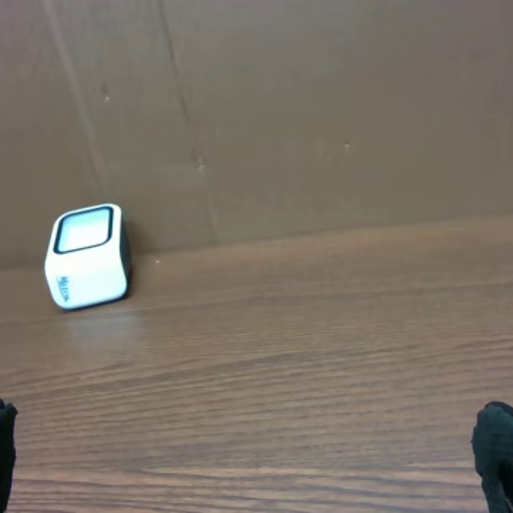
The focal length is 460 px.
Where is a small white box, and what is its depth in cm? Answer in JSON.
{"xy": [90, 257], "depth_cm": 53.7}
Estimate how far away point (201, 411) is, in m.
0.367
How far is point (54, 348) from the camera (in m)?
0.490
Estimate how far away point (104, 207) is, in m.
0.612
